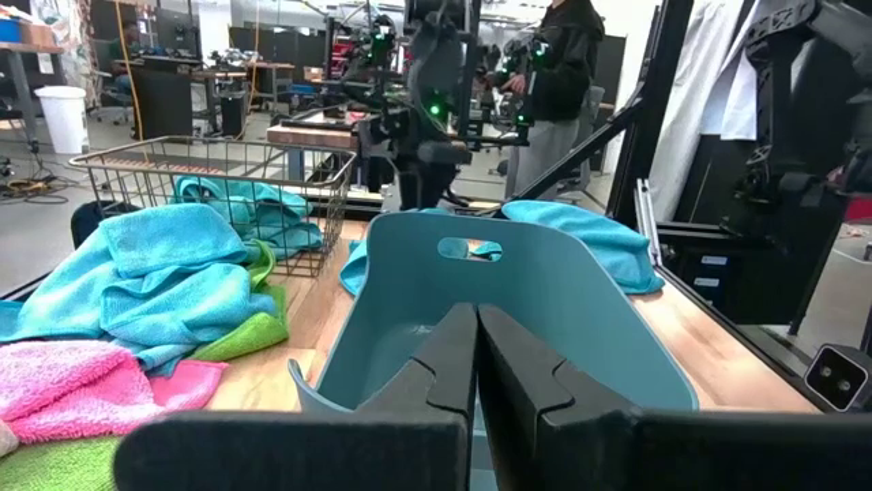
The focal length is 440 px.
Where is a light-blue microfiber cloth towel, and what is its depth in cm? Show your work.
Pixel: (265, 212)
Edge pixels: (190, 176), (321, 244)
Size in the image = sqrt((321 - 190)^2 + (244 - 176)^2) = 148 px
Physical size ≈ 17.0 cm
Depth = focal length * physical size / size in the image = 440 * 17.0 / 148 = 50.5 cm
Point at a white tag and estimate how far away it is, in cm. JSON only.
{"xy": [44, 66], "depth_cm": 457.6}
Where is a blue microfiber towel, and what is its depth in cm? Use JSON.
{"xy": [352, 270], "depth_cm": 55.9}
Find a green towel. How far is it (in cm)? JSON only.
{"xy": [68, 464], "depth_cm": 23.2}
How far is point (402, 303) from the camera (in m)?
0.439
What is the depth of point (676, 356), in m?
0.452
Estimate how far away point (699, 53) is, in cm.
329.0
